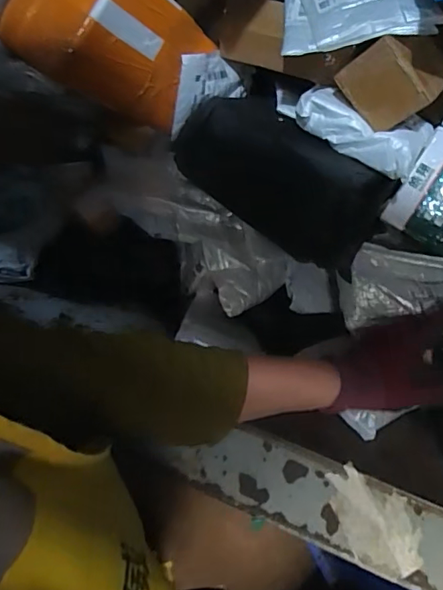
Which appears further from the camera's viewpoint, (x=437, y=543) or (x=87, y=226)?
(x=87, y=226)

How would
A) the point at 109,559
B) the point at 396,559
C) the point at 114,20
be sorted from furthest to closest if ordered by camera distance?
the point at 114,20
the point at 396,559
the point at 109,559

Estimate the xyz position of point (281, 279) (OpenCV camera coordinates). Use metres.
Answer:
(0.076, -0.025, 0.639)

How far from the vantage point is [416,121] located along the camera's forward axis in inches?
22.87

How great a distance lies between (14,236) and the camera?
25.37 inches

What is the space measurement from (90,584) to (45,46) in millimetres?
525

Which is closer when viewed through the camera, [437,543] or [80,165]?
[437,543]

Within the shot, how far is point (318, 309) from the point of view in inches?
25.36

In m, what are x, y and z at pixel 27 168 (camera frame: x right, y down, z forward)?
(-0.238, -0.163, 0.640)

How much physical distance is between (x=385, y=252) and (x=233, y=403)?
25.7 cm

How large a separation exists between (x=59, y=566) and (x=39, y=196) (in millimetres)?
482

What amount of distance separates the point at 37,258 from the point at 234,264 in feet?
0.813

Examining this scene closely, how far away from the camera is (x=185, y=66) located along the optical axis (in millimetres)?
610

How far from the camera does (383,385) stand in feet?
1.595

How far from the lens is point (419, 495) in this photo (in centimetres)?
50.6

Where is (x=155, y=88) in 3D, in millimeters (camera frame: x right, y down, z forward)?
(-88, -273, 636)

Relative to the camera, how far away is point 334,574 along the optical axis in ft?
3.520

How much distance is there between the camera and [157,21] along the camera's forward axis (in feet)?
1.897

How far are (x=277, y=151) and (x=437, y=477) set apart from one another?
1.218 feet

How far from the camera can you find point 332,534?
497 mm

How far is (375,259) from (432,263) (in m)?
0.067

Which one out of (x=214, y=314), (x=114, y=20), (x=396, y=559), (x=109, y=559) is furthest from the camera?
(x=214, y=314)

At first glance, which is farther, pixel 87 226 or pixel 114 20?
pixel 87 226
